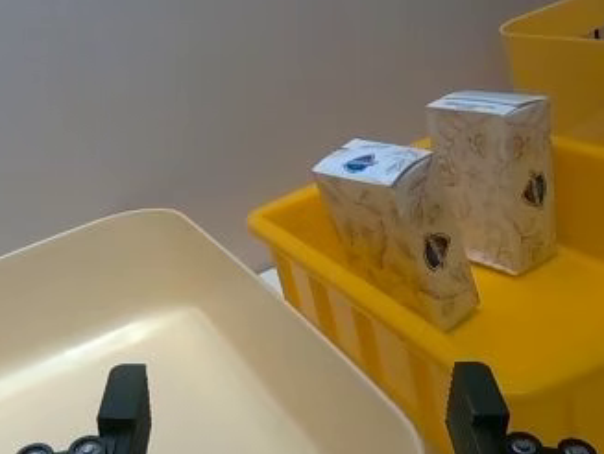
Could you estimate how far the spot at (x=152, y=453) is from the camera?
36.0 cm
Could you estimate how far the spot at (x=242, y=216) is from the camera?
51.5 cm
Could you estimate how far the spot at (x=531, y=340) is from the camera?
37.6 cm
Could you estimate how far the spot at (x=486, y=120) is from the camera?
40.1 cm
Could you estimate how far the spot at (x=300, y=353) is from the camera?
30.6 cm
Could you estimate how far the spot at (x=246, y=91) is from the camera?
48.9 cm
